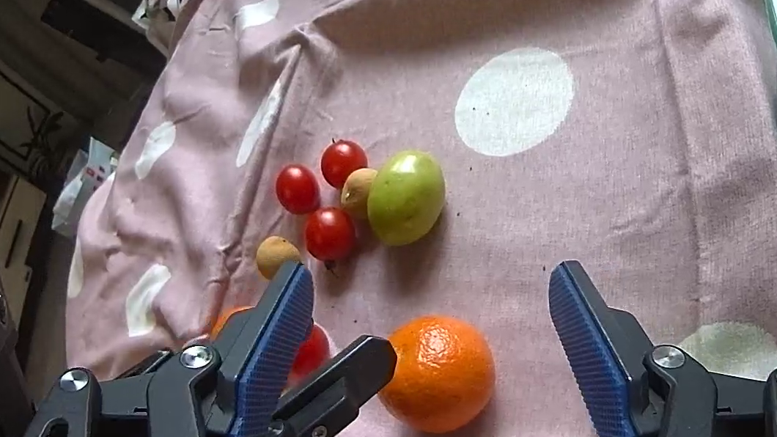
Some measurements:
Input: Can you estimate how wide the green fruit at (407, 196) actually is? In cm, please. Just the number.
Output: 3.5
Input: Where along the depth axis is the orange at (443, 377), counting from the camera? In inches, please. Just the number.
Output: 5.5
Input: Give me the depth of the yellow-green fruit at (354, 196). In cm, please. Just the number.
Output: 22.6
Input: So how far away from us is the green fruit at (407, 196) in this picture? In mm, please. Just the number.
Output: 201
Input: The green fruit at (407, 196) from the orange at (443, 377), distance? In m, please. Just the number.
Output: 0.085
